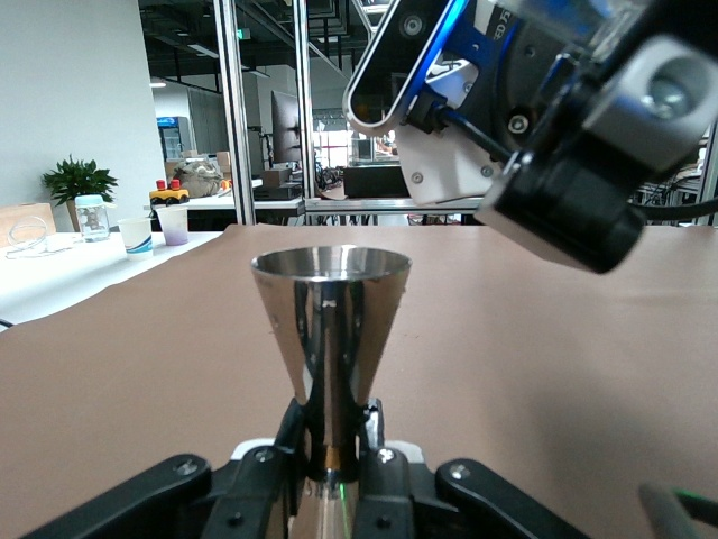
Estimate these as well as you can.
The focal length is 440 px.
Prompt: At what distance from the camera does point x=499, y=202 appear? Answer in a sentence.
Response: From the viewpoint of this photo, point x=499, y=202 is 14.9 centimetres away.

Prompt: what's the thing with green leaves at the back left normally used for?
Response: decorating a room

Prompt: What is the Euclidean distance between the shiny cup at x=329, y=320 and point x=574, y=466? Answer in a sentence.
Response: The direct distance between the shiny cup at x=329, y=320 and point x=574, y=466 works out to 26.7 centimetres.

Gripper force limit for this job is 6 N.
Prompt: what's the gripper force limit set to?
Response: The gripper force limit is 6 N.

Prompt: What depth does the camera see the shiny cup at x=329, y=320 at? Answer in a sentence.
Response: Along the camera's viewing axis, the shiny cup at x=329, y=320 is 11.3 centimetres out.

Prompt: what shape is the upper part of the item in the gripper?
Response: a cone, wide at the top

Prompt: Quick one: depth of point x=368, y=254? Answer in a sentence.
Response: The range from the camera to point x=368, y=254 is 14.8 centimetres.

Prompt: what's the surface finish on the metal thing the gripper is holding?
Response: smooth, mirror-like polish

